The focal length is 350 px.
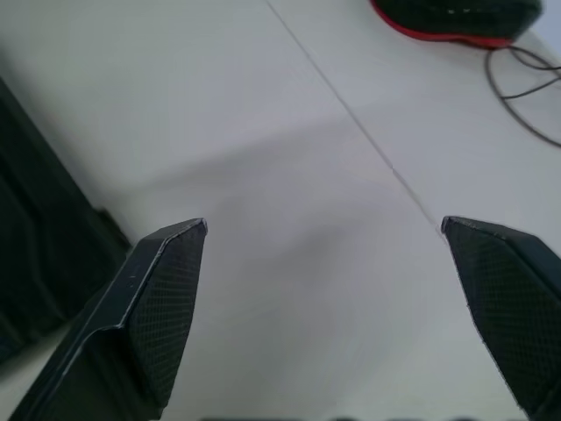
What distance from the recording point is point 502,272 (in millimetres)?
73

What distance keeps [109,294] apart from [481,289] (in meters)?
0.08

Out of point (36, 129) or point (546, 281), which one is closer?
point (546, 281)

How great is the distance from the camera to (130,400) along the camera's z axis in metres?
0.06

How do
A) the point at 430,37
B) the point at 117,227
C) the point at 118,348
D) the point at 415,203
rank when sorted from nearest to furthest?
the point at 118,348, the point at 117,227, the point at 415,203, the point at 430,37

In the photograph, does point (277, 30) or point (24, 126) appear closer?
point (24, 126)

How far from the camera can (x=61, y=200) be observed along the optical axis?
0.18 m

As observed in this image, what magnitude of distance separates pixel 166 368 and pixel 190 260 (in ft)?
0.09

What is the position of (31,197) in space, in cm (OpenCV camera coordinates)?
(-12.6, -0.6, 17.5)

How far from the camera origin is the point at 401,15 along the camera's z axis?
383mm

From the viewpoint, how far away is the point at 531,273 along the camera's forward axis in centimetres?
6.4

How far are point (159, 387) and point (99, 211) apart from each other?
14.7cm

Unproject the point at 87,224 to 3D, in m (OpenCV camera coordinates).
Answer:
(-0.099, 0.007, 0.180)

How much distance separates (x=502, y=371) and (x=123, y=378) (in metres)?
0.08

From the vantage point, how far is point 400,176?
302mm

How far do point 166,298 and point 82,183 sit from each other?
0.15m

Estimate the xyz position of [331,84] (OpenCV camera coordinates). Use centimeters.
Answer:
(5.2, -11.7, 32.4)

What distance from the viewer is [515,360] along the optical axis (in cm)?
7.0

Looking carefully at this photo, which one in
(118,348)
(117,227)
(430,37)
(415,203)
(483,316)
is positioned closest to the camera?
(118,348)

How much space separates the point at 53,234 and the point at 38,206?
0.057 ft

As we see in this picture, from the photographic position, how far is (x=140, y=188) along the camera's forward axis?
204 millimetres

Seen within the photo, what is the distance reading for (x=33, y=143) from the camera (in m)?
0.19

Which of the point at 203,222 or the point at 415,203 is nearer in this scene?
the point at 203,222
